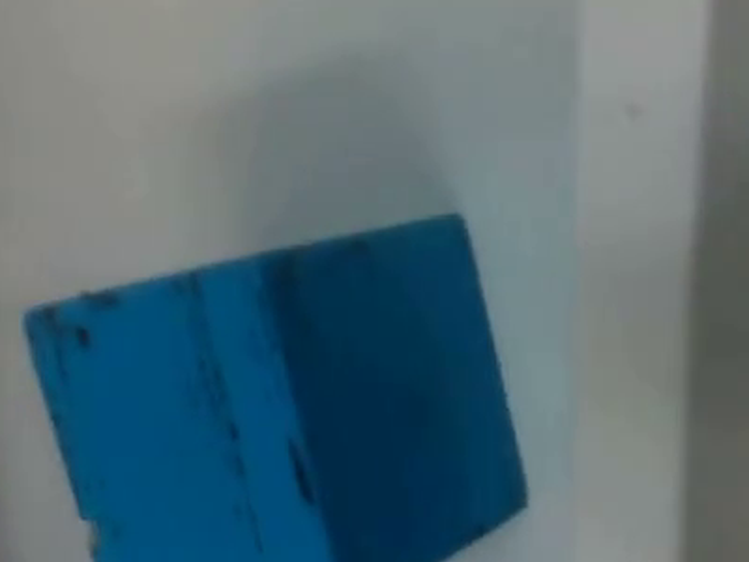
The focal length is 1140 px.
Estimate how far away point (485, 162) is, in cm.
18.2
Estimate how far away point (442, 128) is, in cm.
18.6
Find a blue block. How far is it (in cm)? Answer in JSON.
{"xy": [283, 420], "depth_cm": 15.5}
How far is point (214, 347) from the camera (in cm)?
15.9
